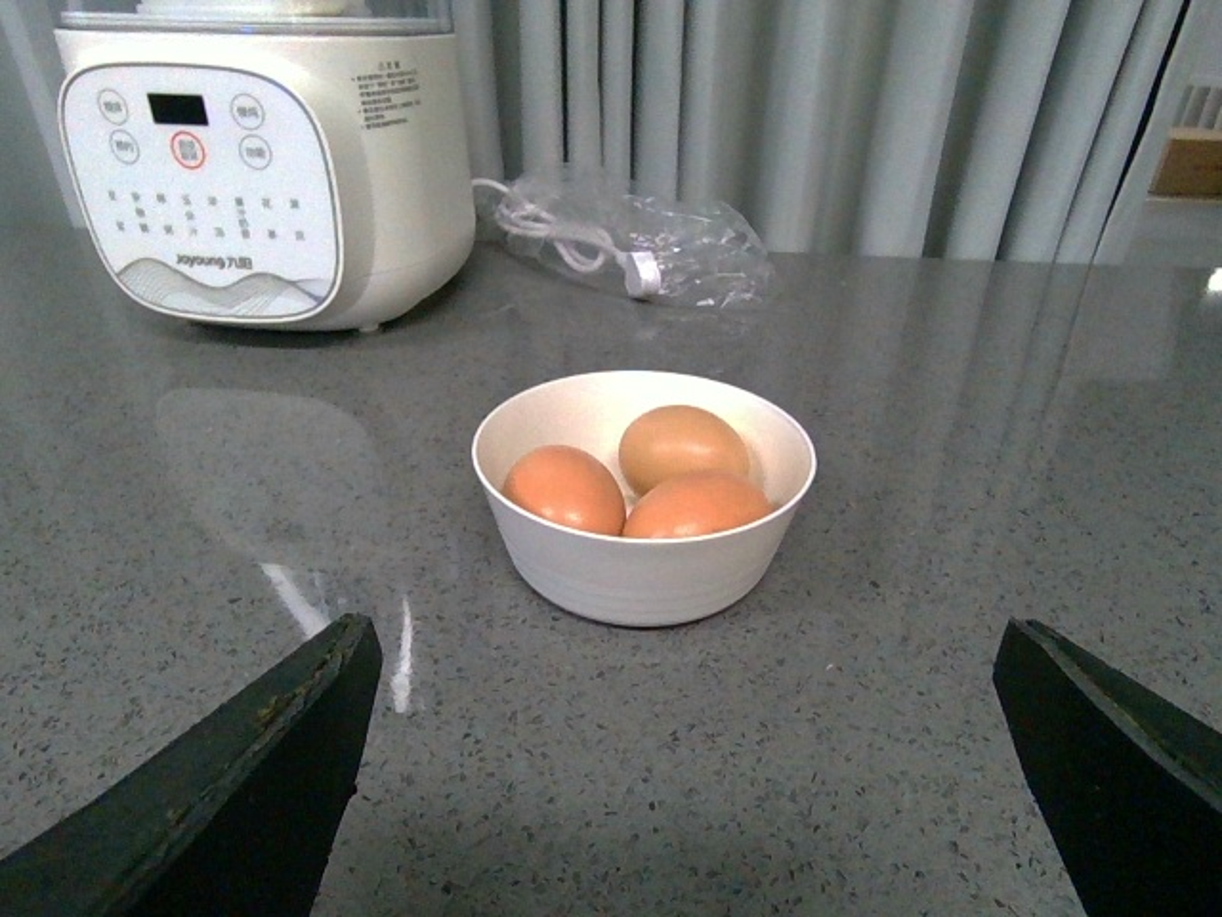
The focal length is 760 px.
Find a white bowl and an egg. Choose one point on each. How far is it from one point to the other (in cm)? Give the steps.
White bowl: at (613, 581), depth ≈ 23.5 cm
Egg: at (562, 486), depth ≈ 25.6 cm
Offset in the image plane ≈ 3.4 cm
Depth offset = 25.6 - 23.5 = 2.1 cm
Distance = √(offset in the image plane² + depth offset²) = √(3.4² + 2.1²) = 4.0 cm
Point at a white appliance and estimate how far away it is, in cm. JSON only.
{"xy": [270, 151], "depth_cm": 38.9}
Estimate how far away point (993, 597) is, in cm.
27.4
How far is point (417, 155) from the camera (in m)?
0.441
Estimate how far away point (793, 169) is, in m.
0.651
